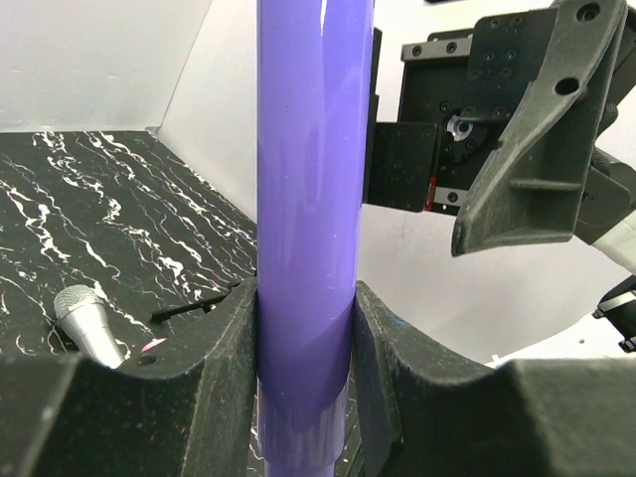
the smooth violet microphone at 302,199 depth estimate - 10.6 centimetres
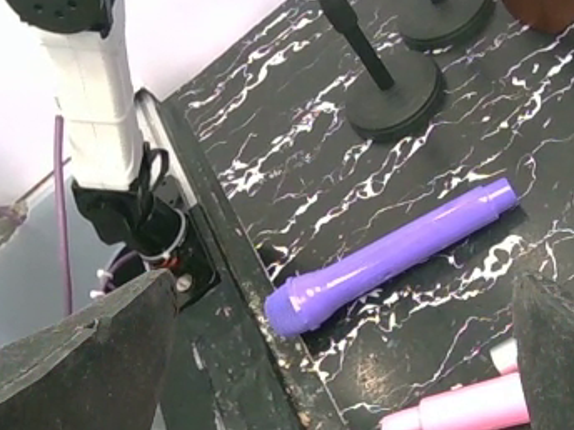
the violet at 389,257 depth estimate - 54.0 centimetres
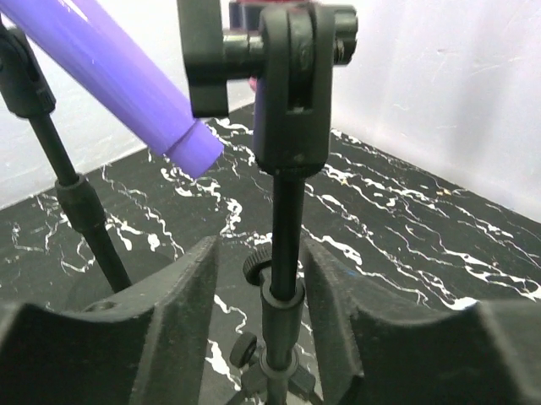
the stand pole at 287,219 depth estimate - 10.7 centimetres
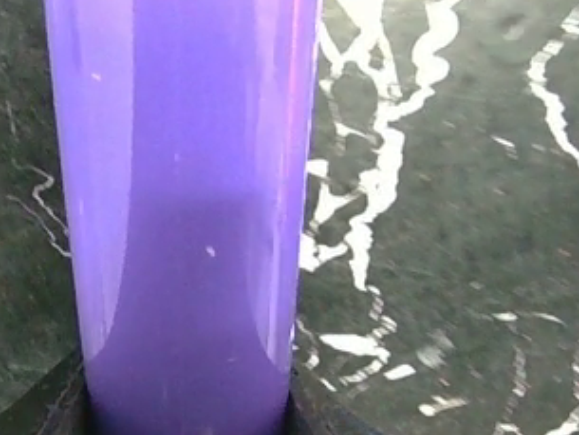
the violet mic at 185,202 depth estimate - 9.0 centimetres
